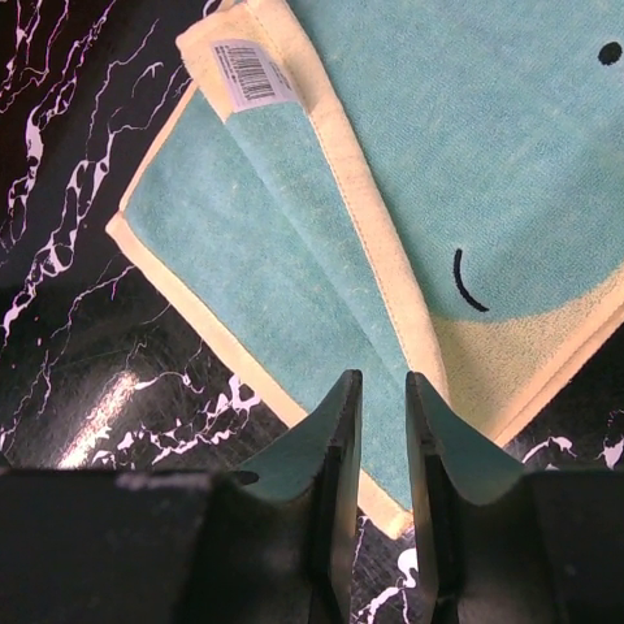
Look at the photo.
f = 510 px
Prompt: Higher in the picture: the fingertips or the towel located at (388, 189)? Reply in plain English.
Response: The towel located at (388, 189) is higher in the picture.

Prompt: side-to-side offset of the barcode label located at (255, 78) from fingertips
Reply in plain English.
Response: Probably 2.3 in to the left.

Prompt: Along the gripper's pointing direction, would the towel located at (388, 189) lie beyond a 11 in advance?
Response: No.

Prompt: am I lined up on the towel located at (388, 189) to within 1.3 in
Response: Yes.

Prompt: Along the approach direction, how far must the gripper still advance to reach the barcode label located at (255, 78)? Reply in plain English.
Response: Still 6.1 in.

